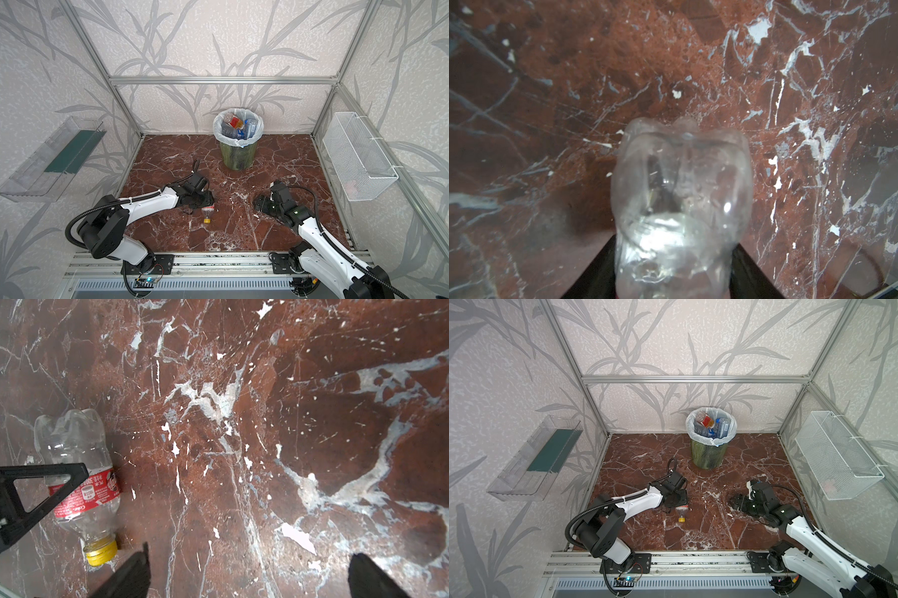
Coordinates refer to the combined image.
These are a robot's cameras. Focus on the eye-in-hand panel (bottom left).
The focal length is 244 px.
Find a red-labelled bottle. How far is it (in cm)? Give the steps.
Pixel: (73, 435)
Edge pixels: (63, 414), (102, 564)
Size in the image = √((102 - 63)² + (564 - 414)²) = 155 px
Actual size ≈ 15.7 cm
Distance = focal length · actual size / size in the image = 244 · 15.7 / 155 = 24.7 cm
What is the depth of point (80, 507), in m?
0.241
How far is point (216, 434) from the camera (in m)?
0.211
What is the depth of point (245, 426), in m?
0.195
